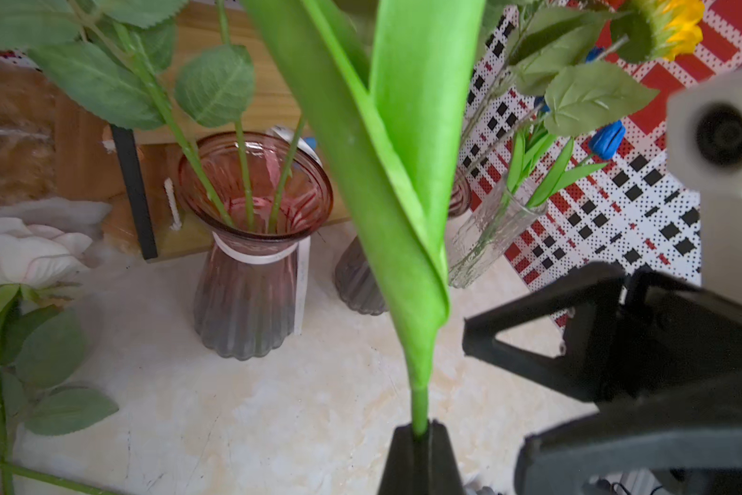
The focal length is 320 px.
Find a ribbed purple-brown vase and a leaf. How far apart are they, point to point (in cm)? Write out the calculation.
Ribbed purple-brown vase: pixel (244, 303), depth ≈ 27.7 cm
Leaf: pixel (71, 409), depth ≈ 27.4 cm
Offset in the image plane ≈ 17.1 cm
Depth offset = 27.7 - 27.4 = 0.3 cm
Straight-line distance = √(offset in the image plane² + depth offset²) = √(17.1² + 0.3²) = 17.1 cm
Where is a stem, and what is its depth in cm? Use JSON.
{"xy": [68, 484], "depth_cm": 25.3}
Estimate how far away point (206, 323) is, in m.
0.32
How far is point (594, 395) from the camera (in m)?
0.16
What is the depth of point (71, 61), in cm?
15.2
